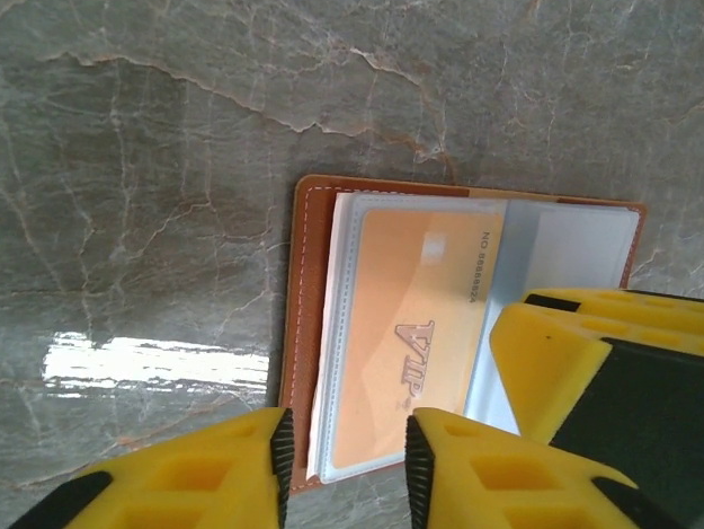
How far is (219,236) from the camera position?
0.12 metres

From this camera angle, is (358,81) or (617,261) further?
(617,261)

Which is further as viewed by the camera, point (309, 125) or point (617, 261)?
point (617, 261)

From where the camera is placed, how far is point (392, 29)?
12.0 cm

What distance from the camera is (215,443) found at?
0.07m

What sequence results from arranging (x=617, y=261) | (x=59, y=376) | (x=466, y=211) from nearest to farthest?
1. (x=59, y=376)
2. (x=466, y=211)
3. (x=617, y=261)

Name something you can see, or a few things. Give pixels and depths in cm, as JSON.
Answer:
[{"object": "card holder", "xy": [302, 319], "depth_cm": 12.8}, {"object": "gold card", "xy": [406, 331], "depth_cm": 14.2}]

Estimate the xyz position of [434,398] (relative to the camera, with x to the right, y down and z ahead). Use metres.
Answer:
(0.029, 0.047, 0.157)

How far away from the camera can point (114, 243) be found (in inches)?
4.14

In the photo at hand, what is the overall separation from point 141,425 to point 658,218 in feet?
0.74

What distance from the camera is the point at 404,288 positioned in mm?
136

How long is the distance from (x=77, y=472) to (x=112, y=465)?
0.07 meters

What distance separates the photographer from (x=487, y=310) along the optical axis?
0.16 meters

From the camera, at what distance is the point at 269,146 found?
115 mm

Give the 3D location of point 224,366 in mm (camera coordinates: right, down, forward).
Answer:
(-37, 30, 128)

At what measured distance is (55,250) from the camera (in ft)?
0.33

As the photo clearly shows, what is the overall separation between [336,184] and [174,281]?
0.05 meters

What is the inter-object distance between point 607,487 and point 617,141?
6.12 inches
